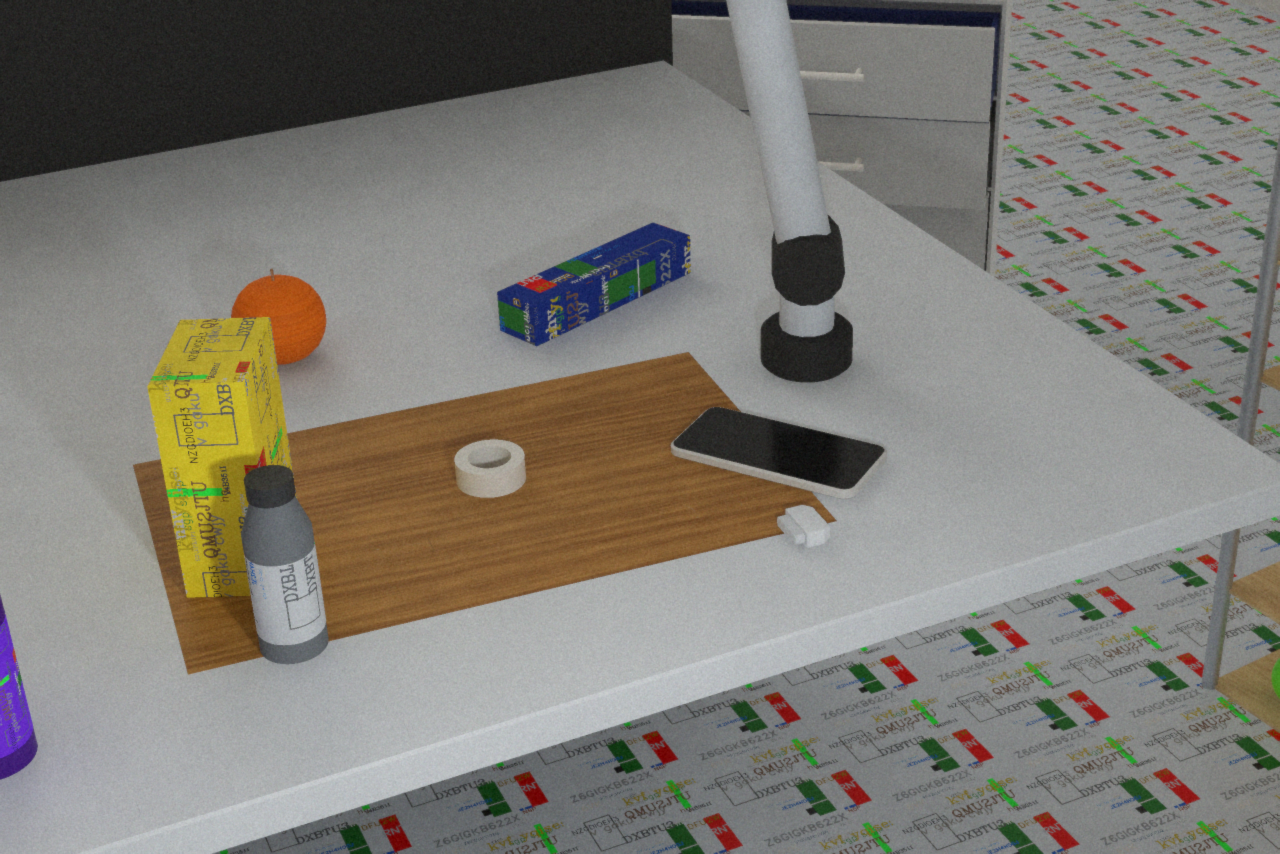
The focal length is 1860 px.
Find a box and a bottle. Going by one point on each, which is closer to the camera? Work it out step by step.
Box: at (593, 283), depth ≈ 158.1 cm
Bottle: at (282, 568), depth ≈ 114.7 cm
Comparison: 114.7 < 158.1
Closer: bottle
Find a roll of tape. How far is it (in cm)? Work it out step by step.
Pixel: (490, 468)
Opposite edges: (456, 471), (524, 465)
Span in pixels = sqrt((524 - 456)^2 + (471 - 465)^2) = 68 px
True span ≈ 4.9 cm
Depth = focal length * true span / span in pixels = 1860 * 4.9 / 68 = 134.0 cm
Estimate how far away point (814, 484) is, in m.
1.336
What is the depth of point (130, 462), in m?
1.412
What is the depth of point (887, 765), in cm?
234.9
